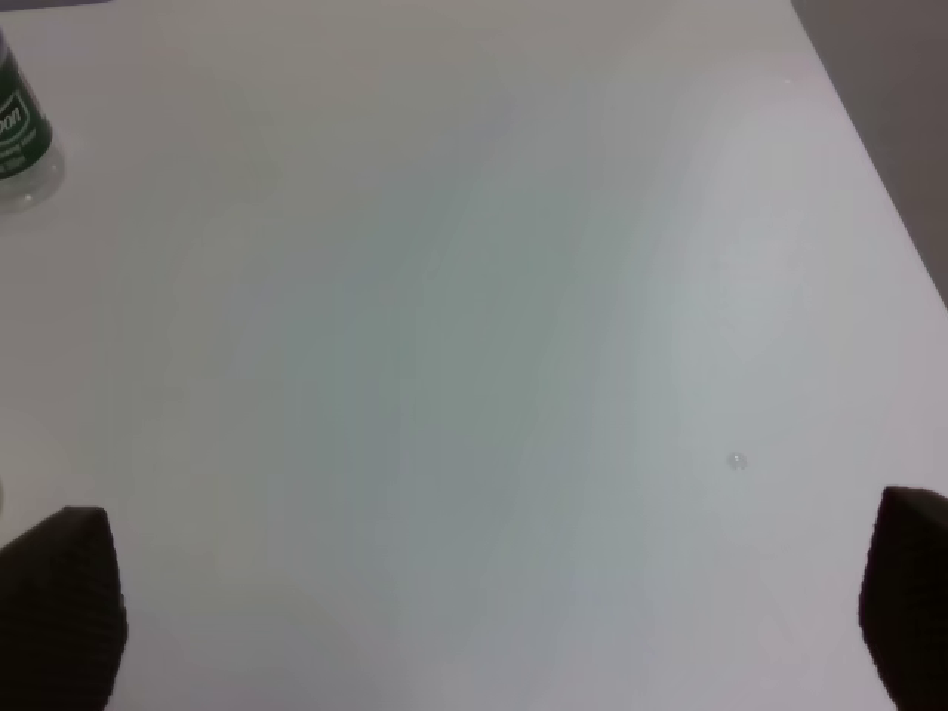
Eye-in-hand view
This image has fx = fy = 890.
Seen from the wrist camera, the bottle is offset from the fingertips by 223 millimeters left.
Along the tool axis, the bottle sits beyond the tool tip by 358 millimeters.
